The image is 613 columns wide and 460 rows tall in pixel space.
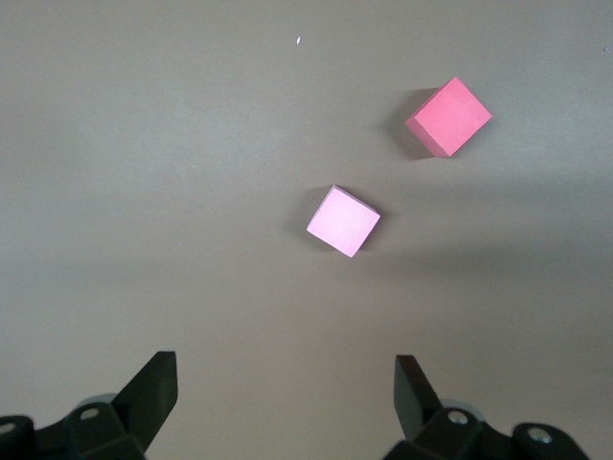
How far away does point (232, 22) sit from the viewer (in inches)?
18.06

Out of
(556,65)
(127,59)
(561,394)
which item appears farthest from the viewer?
(561,394)

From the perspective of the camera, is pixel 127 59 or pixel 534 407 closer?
pixel 127 59

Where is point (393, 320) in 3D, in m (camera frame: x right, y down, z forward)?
(0.116, 0.119, 0.513)

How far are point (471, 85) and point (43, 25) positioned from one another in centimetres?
55.0

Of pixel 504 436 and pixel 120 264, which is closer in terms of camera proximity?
pixel 504 436

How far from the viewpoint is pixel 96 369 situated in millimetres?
567

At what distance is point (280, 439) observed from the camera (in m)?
0.56

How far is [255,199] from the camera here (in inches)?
19.59

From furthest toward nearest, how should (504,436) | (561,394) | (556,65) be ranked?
(561,394) > (556,65) > (504,436)

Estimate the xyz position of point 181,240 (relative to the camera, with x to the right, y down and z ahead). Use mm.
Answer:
(-178, 8, 516)

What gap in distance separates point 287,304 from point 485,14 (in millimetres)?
438

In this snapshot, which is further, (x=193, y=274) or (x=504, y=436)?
(x=193, y=274)

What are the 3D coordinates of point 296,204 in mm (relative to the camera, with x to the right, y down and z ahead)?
(-17, -39, 494)

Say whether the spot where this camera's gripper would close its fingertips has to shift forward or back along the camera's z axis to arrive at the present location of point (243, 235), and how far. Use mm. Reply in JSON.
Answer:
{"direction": "forward", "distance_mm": 343}

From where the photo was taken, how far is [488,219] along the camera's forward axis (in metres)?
0.48

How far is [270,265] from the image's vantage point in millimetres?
513

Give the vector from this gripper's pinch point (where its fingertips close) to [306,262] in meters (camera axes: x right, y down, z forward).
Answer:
(0.007, -0.024, 0.344)

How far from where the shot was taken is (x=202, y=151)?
0.49m

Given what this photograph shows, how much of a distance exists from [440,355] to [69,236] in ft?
1.81

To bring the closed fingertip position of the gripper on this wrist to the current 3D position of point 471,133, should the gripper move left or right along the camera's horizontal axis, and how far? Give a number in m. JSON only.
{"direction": "right", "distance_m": 0.188}

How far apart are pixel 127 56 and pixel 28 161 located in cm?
20.7

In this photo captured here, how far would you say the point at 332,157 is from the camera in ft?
1.57

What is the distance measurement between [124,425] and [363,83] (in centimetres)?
44.3

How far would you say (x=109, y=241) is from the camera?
0.53m

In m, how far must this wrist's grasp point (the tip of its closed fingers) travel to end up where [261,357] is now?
0.40

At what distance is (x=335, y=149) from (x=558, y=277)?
338 millimetres
